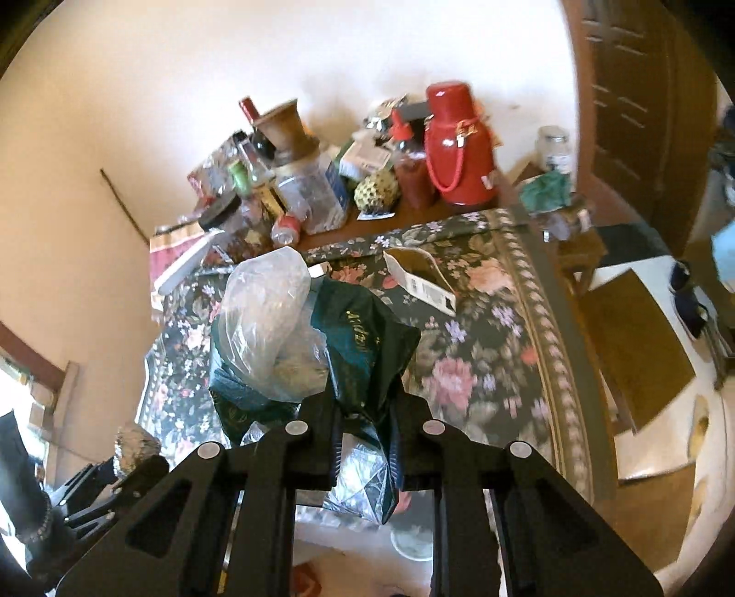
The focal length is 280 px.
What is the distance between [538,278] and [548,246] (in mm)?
60

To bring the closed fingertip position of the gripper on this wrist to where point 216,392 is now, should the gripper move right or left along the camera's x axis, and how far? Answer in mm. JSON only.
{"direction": "left", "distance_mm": 72}

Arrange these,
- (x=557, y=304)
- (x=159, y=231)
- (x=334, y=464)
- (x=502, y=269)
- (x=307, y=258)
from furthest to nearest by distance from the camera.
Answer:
(x=159, y=231) → (x=307, y=258) → (x=502, y=269) → (x=557, y=304) → (x=334, y=464)

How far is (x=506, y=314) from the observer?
292 millimetres

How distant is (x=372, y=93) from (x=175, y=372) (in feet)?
2.445

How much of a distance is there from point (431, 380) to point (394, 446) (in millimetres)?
226

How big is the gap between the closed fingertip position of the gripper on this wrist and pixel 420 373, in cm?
18.1

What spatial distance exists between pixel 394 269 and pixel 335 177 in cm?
23.0

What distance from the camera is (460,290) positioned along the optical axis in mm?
333

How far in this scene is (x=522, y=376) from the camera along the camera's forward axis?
0.809 feet

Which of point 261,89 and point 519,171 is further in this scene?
point 519,171

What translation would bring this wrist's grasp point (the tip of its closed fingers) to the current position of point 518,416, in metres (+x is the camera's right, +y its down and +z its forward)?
(0.152, 0.072, 0.097)

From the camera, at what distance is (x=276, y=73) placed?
486mm

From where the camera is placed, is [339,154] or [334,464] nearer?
[334,464]

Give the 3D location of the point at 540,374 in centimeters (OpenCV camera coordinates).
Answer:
(18.4, 7.2, 23.9)

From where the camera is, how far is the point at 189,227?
0.583 meters

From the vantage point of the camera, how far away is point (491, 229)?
36.6cm

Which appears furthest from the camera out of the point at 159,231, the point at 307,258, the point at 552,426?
the point at 159,231

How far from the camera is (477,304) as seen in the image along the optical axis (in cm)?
31.5

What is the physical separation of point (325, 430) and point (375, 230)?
418 millimetres

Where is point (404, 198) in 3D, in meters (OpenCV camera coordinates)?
(0.080, -0.186, 0.469)

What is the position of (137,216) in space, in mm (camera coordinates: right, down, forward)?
(-853, -337, 803)

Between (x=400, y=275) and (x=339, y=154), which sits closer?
(x=400, y=275)

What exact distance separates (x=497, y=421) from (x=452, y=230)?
267 mm

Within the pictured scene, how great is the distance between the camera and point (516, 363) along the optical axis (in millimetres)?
257

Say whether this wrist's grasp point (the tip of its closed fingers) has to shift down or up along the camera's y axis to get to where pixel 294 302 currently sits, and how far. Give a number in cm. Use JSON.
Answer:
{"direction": "up", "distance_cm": 3.7}

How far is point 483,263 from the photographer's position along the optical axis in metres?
0.343
